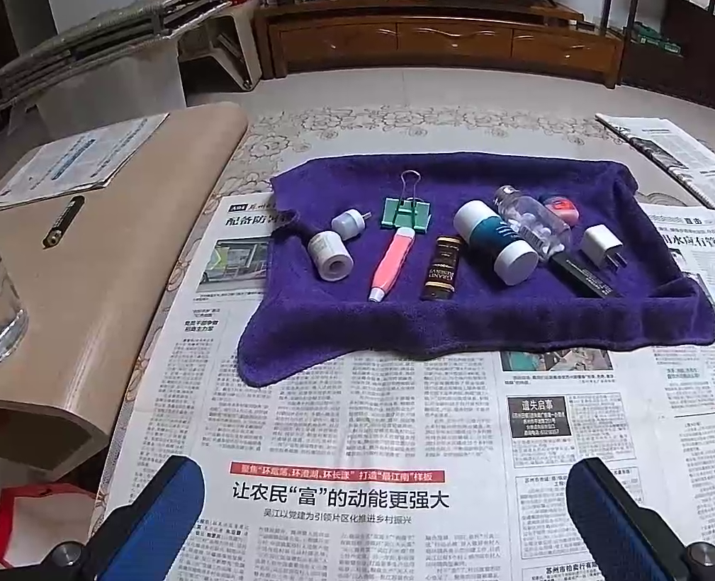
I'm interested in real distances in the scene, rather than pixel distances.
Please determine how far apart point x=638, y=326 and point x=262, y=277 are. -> The distance is about 31 cm.
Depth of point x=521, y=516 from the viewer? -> Looks like 22 cm.
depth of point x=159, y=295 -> 37 cm or so.
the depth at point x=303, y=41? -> Approximately 187 cm.
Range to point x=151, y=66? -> Maybe 122 cm.
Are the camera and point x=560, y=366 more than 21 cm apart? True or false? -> True
